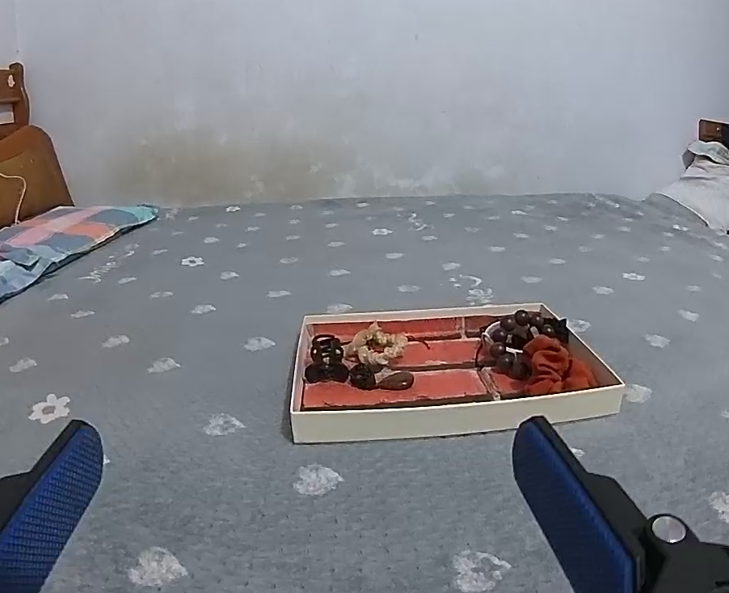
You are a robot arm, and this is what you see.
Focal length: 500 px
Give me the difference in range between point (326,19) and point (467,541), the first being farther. 1.181 m
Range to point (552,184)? 1.735 m
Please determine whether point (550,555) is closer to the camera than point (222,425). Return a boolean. True
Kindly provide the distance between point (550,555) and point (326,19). 1.653 m
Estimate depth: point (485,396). 0.509 m
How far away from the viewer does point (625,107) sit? 1.643 m
